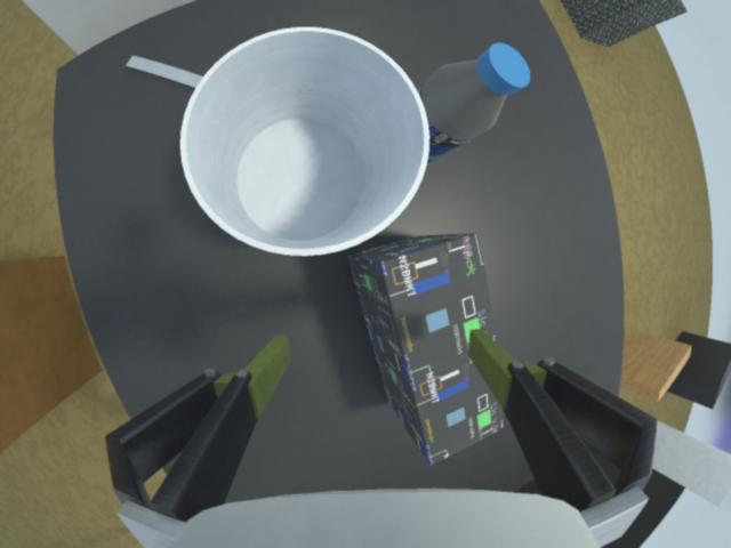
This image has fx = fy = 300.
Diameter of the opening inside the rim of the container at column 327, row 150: 0.129 m
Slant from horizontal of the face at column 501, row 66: 1°
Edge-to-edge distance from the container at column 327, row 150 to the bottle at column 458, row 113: 0.019 m
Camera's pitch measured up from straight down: 15°
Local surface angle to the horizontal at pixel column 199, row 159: 89°
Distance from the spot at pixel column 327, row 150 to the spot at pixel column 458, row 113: 0.136 m
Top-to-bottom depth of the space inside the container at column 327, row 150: 0.125 m
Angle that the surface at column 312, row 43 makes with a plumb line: 0°
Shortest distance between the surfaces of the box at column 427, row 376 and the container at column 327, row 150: 0.018 m
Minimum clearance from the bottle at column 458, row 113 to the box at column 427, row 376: 0.068 m
